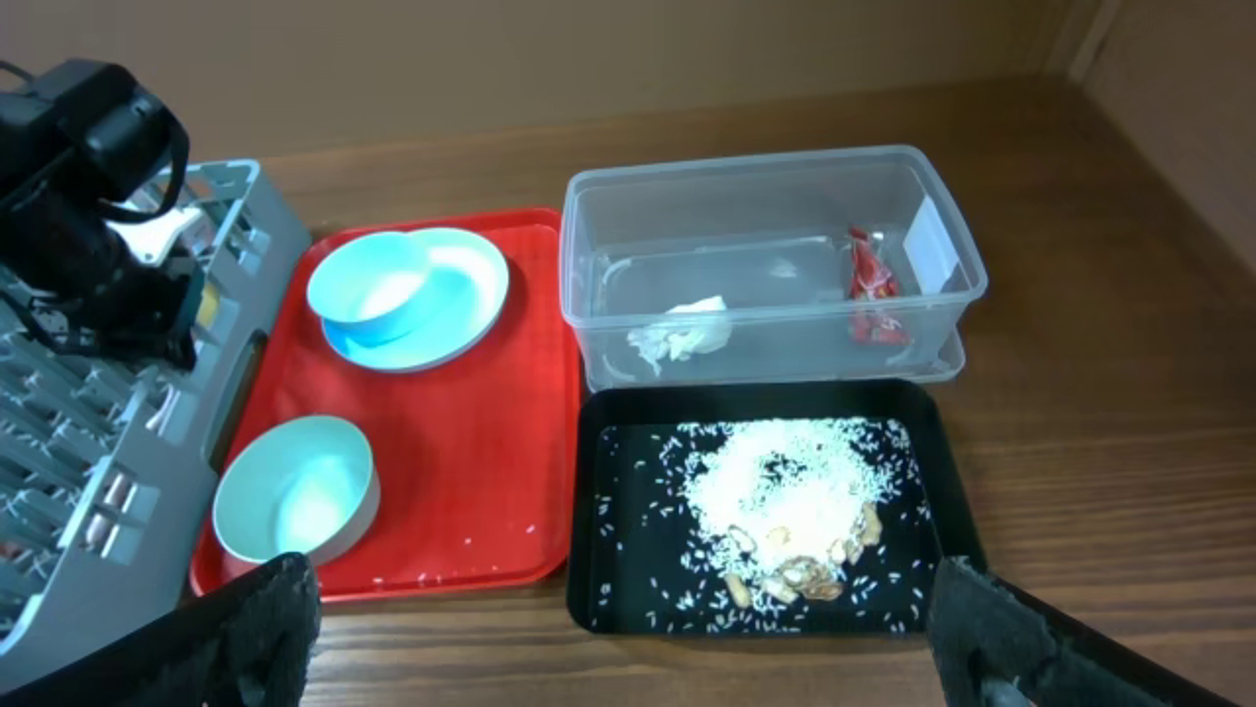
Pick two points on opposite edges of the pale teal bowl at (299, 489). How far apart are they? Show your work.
Actual size ≈ 11.8 cm
Edges: (216, 490), (379, 490)
Size in the image = 379 − 216 = 163 px
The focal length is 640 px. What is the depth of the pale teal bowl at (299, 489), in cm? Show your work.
Distance = focal length × actual size / size in the image = 640 × 11.8 / 163 = 46.3 cm
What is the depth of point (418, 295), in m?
0.572
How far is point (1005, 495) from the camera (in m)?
0.453
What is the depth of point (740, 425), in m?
0.507
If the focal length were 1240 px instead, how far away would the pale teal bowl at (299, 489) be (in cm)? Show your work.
Distance = focal length × actual size / size in the image = 1240 × 11.8 / 163 = 89.8 cm
